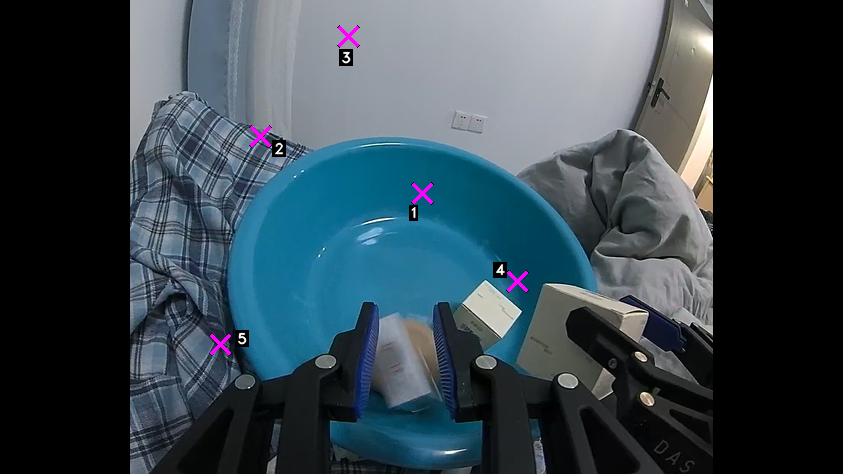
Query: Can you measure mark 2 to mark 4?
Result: 0.428 m
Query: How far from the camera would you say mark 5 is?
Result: 0.157 m
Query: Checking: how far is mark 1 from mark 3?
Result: 0.976 m
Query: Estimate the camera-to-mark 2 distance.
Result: 0.351 m
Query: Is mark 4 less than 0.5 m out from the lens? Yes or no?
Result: yes
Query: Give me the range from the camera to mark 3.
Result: 0.871 m
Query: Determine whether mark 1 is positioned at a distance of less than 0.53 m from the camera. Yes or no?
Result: yes
